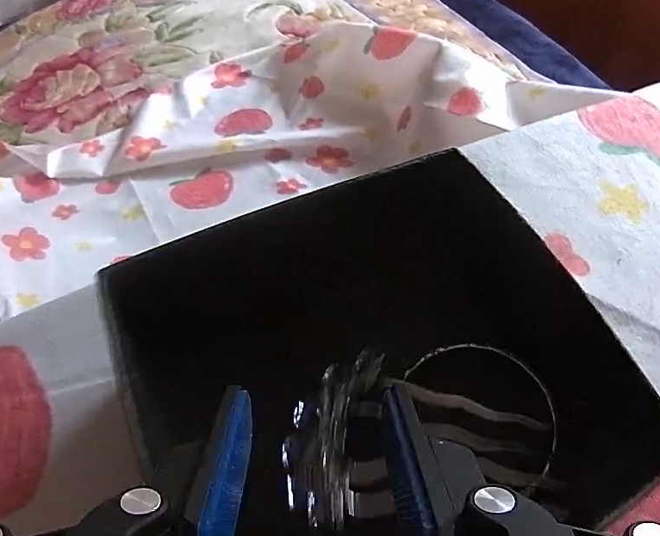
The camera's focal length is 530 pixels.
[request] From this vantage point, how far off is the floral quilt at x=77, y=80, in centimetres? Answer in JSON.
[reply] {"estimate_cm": 82.8}
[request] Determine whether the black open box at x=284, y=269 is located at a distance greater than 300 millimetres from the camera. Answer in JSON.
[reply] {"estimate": false}
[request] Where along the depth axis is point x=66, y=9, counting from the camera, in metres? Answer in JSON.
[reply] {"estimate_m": 0.974}
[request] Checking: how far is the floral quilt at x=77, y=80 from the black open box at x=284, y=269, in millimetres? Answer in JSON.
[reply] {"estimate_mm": 853}
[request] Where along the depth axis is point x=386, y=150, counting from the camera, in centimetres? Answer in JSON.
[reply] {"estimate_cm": 64.0}
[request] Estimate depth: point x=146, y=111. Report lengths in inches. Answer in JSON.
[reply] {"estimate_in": 28.1}
